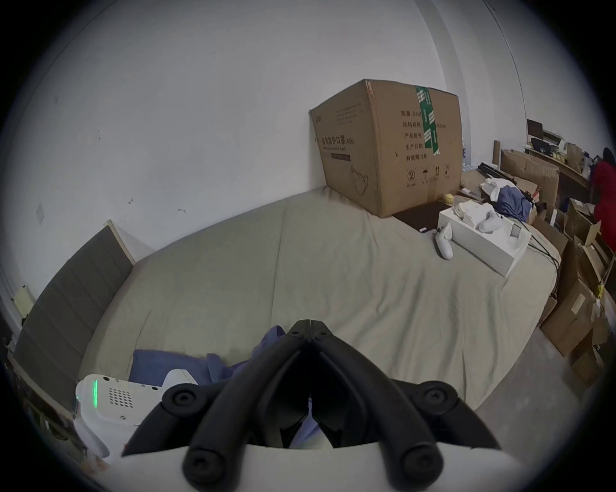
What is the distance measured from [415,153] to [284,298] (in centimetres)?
64.7

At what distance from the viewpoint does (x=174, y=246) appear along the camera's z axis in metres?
0.92

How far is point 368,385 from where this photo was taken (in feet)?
0.16

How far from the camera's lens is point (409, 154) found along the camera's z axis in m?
0.53

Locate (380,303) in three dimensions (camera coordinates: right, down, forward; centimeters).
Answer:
(14.8, 11.7, 34.3)

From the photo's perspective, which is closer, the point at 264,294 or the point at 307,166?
the point at 264,294

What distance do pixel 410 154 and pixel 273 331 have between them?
2.242ft

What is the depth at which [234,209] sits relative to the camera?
1.04m

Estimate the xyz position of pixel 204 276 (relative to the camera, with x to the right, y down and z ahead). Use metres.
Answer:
(-0.362, 0.106, 0.568)

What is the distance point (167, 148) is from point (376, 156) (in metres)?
1.08

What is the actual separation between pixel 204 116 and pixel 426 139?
1084 mm

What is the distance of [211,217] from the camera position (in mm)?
1018

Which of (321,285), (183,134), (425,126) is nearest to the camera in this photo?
(321,285)

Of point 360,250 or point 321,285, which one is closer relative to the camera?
point 321,285

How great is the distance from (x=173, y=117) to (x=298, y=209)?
91.8cm

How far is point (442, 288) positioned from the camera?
322 millimetres

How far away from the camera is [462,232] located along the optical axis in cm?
38.9

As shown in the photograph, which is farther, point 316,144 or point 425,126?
point 316,144

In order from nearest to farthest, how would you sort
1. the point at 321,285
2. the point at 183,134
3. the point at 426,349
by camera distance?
the point at 426,349 → the point at 321,285 → the point at 183,134

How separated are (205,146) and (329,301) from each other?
102.0cm

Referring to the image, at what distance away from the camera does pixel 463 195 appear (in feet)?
2.12

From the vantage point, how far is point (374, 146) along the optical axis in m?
0.50

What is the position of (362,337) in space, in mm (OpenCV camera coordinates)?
(98, 165, 293)
